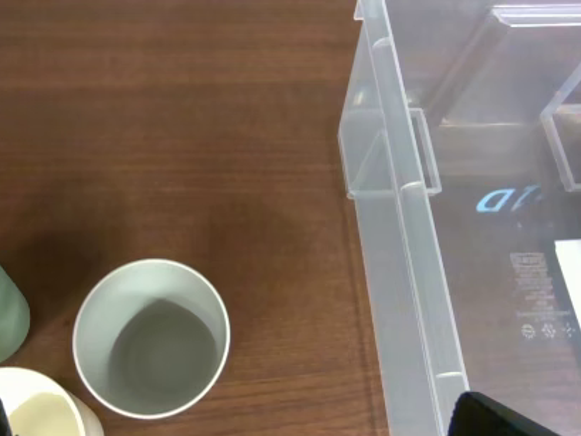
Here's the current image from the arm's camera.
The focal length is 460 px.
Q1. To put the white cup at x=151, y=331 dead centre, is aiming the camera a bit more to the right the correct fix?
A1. no

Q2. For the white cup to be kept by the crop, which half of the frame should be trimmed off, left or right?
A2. right

